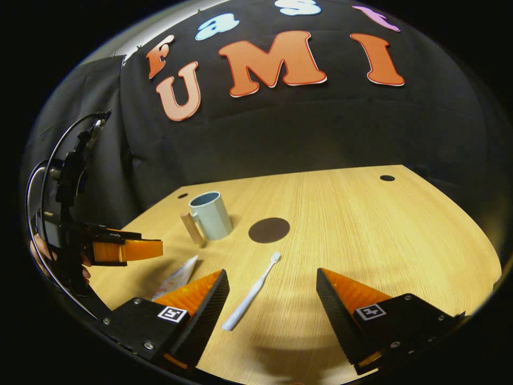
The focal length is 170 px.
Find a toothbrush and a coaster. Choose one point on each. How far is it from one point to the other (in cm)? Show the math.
Toothbrush: pixel (252, 293), depth ≈ 19.8 cm
Coaster: pixel (268, 229), depth ≈ 34.6 cm
Difference across the image ≈ 7.7 cm
Depth difference = 34.6 - 19.8 = 14.8 cm
Straight-line distance = sqrt(difference across the image^2 + depth difference^2) = sqrt(7.7^2 + 14.8^2) = 16.7 cm
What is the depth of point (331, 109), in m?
0.475
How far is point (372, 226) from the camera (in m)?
0.275
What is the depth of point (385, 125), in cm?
44.7
